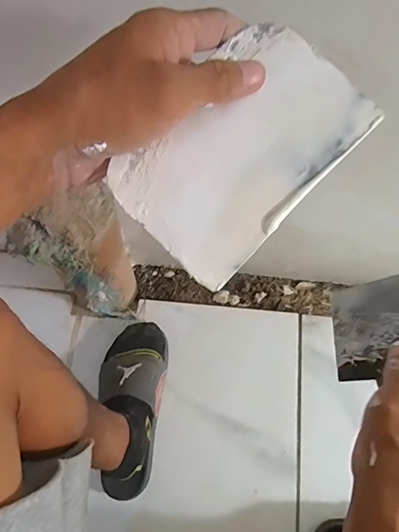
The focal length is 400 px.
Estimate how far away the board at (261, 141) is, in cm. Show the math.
Opposite edges: (326, 59), (154, 239)
Real size ≈ 13.7 cm
Apparent size = √((326 - 154)² + (239 - 59)²) = 249 px
Distance = focal length × real size / apparent size = 400 × 13.7 / 249 = 22.0 cm
